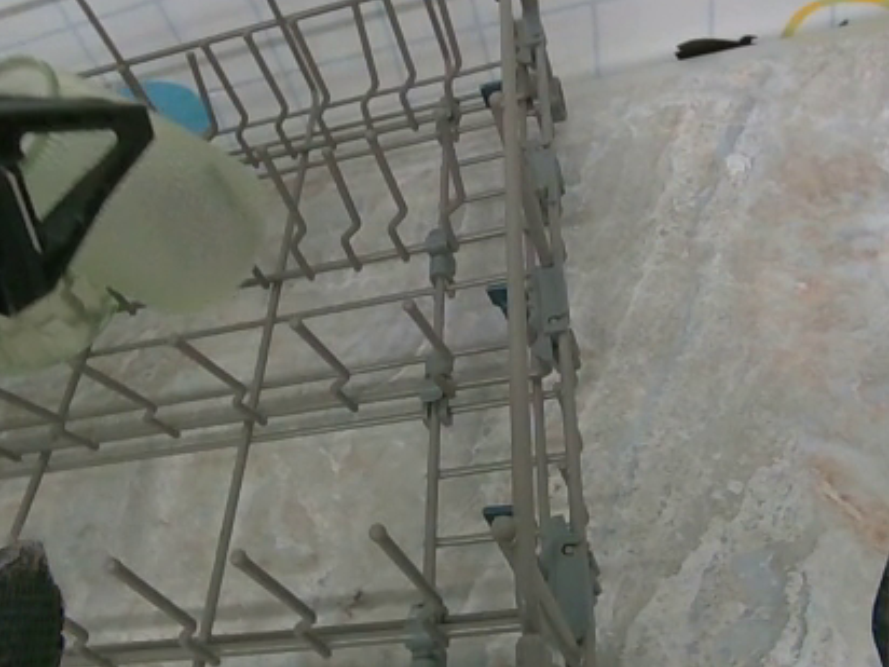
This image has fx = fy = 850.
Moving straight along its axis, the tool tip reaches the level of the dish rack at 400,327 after 31 centimeters.
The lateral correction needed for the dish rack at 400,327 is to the left.
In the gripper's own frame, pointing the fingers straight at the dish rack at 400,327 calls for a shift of 3 centimeters to the left and 14 centimeters down.
